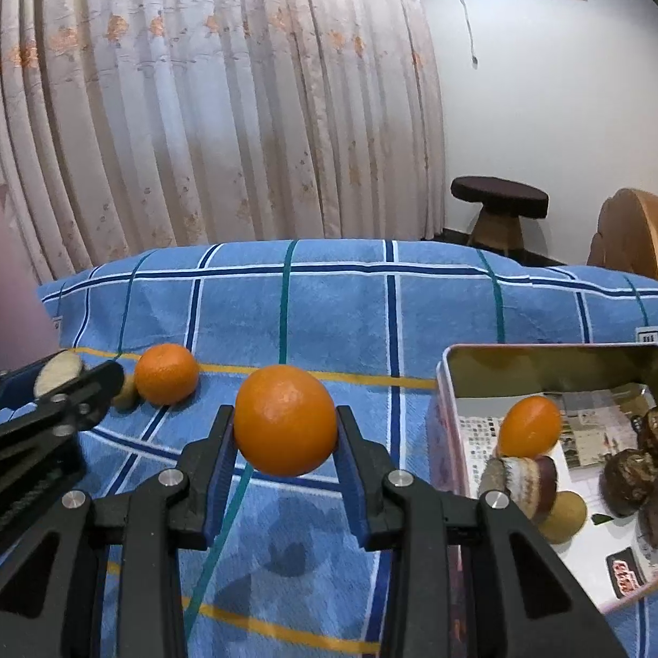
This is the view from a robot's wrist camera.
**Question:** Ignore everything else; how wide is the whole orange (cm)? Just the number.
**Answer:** 3.3

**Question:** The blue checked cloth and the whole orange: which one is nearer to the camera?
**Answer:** whole orange

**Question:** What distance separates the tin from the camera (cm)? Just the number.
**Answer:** 14.9

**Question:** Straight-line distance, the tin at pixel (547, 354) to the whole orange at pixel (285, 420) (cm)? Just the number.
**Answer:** 16.5

